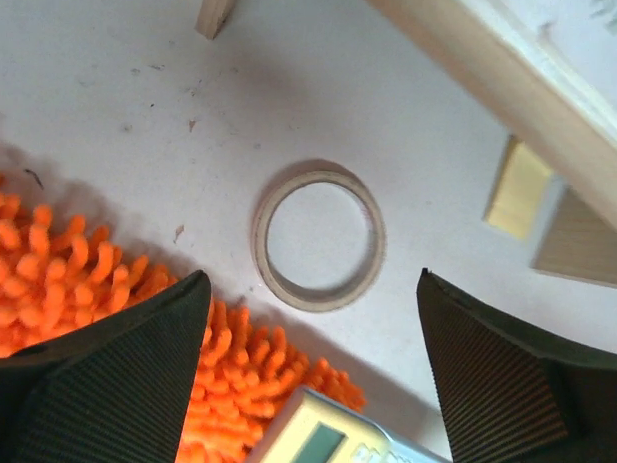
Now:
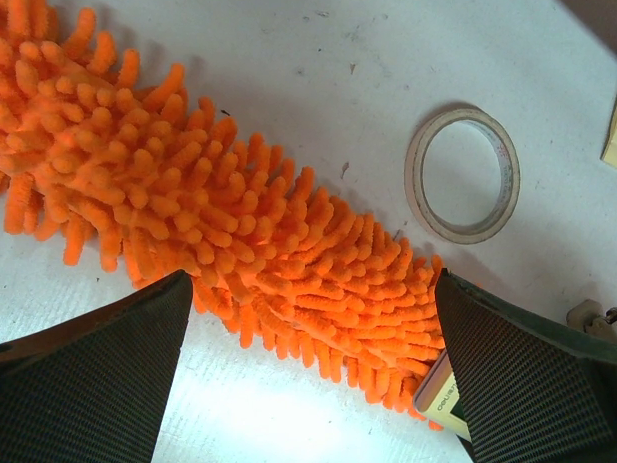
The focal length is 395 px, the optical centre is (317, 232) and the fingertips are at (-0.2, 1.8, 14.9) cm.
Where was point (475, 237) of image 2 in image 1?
[329, 305]
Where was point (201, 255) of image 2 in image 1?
out of view
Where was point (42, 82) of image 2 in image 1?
out of view
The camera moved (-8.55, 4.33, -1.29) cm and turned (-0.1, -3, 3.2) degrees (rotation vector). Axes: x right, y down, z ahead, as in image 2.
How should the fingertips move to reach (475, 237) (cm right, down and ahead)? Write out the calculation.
Match in image 1: (329, 305)
Lens distortion: small
With the camera's turn undone = (329, 305) rotated by (0.1, 3, -3.2) degrees = (354, 303)
Disparity in x = 354 - 475 = -121 px
Pixels from centre = 354 - 317 = 37 px
Depth = (focal length × move right - pixels from centre × move ahead) / disparity = (395 × (-8.55) - 37 × (-1.29)) / (-121) = (-3377.25 - (-47.73)) / (-121) = -3329.52 / (-121) = 27.5 cm
Right of the camera = (x - centre x) × depth / focal length = (475 - 317) × 27.5 / 395 = 11.0 cm
Down from the camera = (y - centre y) × depth / focal length = (237 - 232) × 27.5 / 395 = 0.3 cm
From the fingertips = (right, down, depth) - fingertips = (11.0, 0.3, 27.5) - (-0.2, 1.8, 14.9) = (11.2, -1.5, 12.6) cm
Would closing now pinch that exact spot? no
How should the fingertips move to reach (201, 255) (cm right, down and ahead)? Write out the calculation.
Match in image 1: out of view, so can't triangulate
Depth by eye ≈ 17.1 cm
Right of the camera = (x - centre x) × depth / focal length = (201 - 317) × 17.1 / 395 = -5.0 cm
Down from the camera = (y - centre y) × depth / focal length = (255 - 232) × 17.1 / 395 = 1.0 cm
From the fingertips = (right, down, depth) - fingertips = (-5.0, 1.0, 17.1) - (-0.2, 1.8, 14.9) = (-4.8, -0.8, 2.2) cm
Would closing now pinch that exact spot? no
